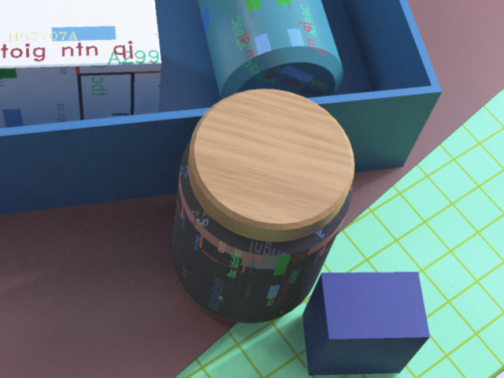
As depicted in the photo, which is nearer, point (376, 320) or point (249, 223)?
point (249, 223)

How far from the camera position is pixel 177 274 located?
1.487 ft

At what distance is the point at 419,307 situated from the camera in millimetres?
416

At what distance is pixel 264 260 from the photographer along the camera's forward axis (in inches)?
15.09

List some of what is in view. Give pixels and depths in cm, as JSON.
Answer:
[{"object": "block", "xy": [364, 323], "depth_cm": 40.8}]

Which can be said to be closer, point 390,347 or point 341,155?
point 341,155

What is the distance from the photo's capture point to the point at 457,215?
508mm

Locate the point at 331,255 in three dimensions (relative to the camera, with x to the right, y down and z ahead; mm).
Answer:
(44, 37, 484)

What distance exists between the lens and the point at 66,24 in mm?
440

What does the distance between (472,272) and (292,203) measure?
165mm

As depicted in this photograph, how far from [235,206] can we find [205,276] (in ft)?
0.207

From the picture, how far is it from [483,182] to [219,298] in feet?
0.627

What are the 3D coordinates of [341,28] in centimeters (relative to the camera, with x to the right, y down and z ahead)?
(5.8, -10.4, 56.2)

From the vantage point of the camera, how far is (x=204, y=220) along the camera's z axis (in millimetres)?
382

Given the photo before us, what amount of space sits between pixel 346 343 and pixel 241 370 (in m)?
0.065

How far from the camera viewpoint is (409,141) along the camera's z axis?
0.491 meters

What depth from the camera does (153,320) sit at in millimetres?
449
